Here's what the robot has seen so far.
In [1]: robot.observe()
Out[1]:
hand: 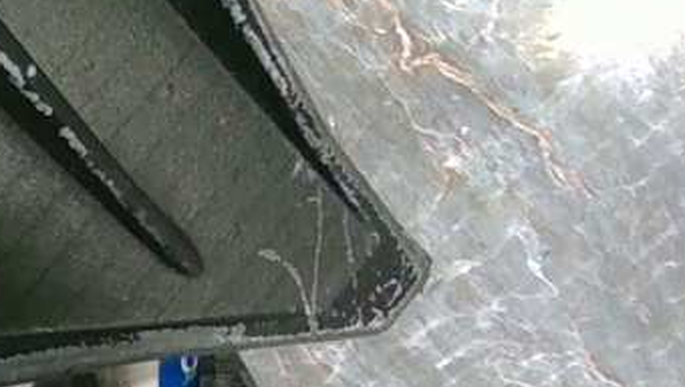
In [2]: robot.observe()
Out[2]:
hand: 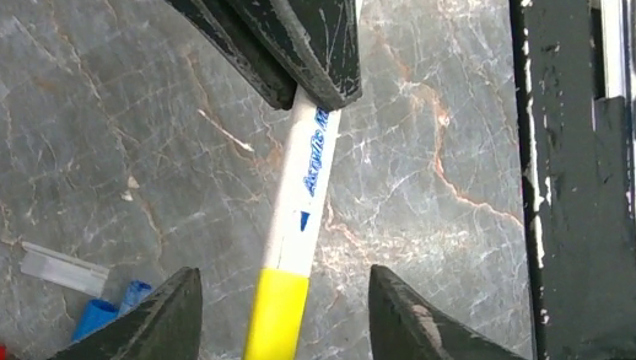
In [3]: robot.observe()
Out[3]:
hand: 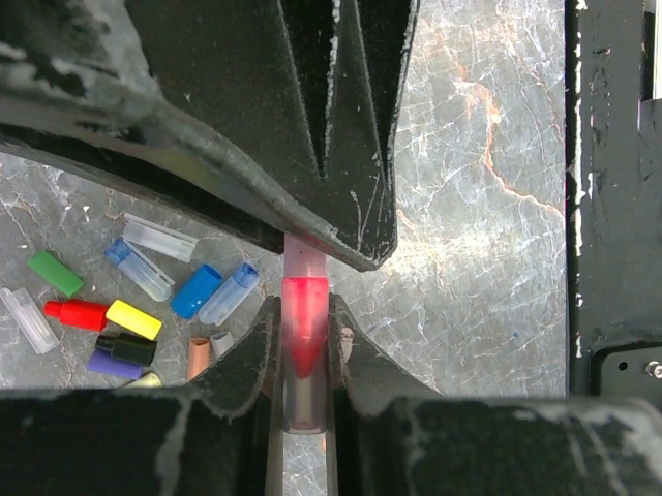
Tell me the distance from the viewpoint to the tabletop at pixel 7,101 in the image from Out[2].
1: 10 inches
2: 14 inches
1: 10 inches
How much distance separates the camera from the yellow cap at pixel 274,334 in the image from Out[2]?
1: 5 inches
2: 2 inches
1: 5 inches
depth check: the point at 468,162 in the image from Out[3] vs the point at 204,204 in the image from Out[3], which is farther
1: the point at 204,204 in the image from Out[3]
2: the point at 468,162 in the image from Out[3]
2: the point at 468,162 in the image from Out[3]
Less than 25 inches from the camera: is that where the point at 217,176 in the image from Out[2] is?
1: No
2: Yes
2: Yes
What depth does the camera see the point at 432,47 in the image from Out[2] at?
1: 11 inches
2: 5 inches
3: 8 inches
1: 11 inches
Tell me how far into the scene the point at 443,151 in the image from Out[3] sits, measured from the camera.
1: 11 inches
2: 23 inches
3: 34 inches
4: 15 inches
1: 11 inches
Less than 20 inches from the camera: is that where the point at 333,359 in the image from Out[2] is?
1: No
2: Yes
2: Yes
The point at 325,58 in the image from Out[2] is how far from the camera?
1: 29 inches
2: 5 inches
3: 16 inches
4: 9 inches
2: 5 inches
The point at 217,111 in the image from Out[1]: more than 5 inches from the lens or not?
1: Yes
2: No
2: No
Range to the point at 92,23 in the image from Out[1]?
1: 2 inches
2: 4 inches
2: 4 inches
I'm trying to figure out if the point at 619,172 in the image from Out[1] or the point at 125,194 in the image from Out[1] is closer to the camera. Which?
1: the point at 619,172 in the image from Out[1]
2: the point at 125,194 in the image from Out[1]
2: the point at 125,194 in the image from Out[1]
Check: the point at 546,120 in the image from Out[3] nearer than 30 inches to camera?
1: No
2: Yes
2: Yes
